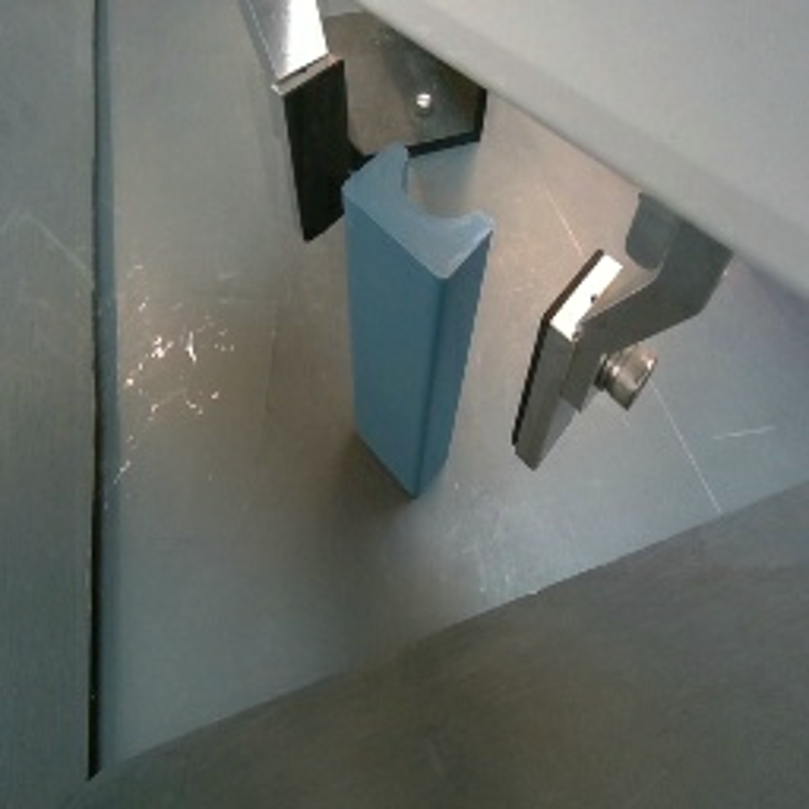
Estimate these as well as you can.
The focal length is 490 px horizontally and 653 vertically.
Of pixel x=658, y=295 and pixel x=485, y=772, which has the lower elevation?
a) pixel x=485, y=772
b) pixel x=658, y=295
a
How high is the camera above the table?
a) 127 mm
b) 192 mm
b
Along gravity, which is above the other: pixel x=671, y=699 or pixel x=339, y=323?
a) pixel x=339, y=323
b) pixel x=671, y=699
b
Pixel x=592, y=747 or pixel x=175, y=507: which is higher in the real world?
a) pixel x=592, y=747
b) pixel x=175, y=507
a
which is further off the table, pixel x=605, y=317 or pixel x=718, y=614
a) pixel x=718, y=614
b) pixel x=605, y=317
b
